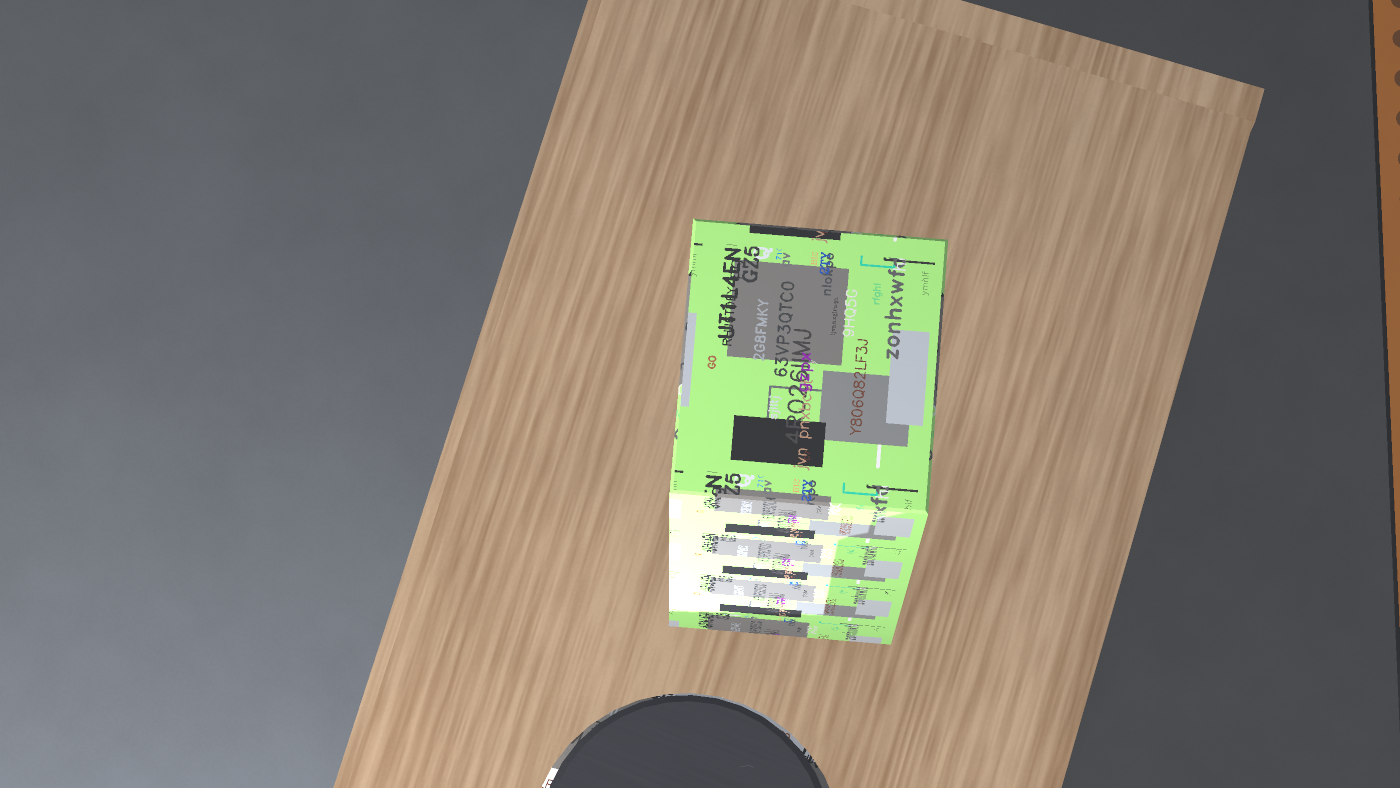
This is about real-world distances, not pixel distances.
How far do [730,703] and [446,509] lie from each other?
0.171 m

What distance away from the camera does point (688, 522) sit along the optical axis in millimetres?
1216

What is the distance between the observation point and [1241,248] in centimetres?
173.6

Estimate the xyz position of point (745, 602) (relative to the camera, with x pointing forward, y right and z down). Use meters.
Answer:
(1.324, 0.013, 0.060)

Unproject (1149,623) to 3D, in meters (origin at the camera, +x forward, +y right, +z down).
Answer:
(1.704, 0.165, 0.084)

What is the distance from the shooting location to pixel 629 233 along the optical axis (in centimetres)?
140.0

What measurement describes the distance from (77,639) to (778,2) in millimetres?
434

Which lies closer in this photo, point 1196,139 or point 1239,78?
point 1196,139

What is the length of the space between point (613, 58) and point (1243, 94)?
0.192m

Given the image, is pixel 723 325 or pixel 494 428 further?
pixel 494 428

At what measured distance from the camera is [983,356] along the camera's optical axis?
4.568 feet

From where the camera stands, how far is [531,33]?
5.749ft

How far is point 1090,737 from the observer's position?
5.561 feet

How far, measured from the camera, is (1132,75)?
55.57 inches

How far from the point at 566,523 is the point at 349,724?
336 mm

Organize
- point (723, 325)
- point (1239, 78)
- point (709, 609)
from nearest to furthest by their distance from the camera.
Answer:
point (723, 325), point (709, 609), point (1239, 78)

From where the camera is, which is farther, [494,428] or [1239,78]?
[1239,78]

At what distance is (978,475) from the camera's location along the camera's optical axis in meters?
1.384

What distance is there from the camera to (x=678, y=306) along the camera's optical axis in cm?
139.5

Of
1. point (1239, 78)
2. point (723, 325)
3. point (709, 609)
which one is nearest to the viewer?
point (723, 325)

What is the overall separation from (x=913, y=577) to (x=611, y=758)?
0.566 ft

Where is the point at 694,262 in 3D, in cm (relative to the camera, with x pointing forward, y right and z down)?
(119.3, -0.1, -3.4)

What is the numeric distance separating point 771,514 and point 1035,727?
0.660ft
